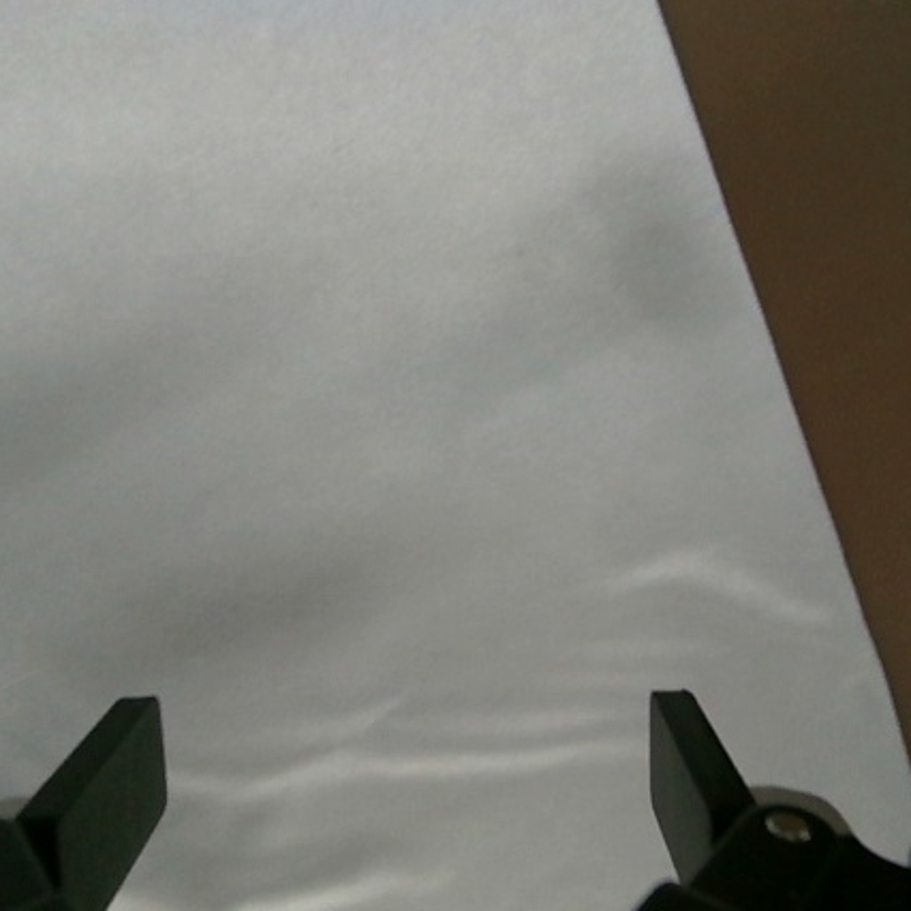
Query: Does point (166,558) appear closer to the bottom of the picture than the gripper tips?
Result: No.
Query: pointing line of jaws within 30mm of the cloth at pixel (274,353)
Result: no
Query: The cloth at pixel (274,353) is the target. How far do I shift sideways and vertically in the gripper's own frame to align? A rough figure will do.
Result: Go 46mm left and 63mm up.
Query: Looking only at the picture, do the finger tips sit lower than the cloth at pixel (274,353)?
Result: Yes.
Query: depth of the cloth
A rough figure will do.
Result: 255mm from the camera.
